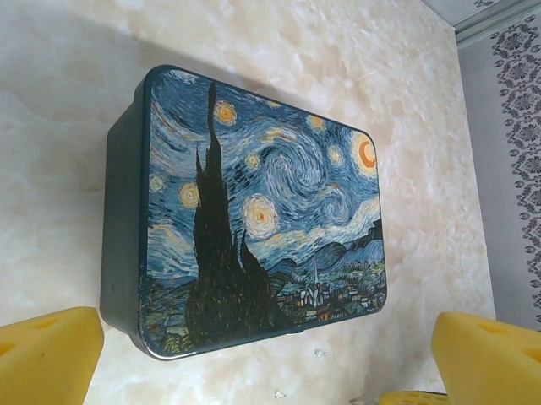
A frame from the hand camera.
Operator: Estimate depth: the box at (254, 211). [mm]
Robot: 169 mm from the camera.
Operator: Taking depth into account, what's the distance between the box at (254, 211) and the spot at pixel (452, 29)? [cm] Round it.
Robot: Close to 67 cm.
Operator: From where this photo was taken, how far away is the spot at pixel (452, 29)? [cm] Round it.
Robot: Looks like 62 cm.
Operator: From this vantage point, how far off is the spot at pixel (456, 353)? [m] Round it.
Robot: Depth: 0.08 m.
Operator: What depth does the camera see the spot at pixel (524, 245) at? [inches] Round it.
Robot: Somewhere near 23 in.
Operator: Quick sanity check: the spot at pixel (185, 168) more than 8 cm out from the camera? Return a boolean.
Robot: True
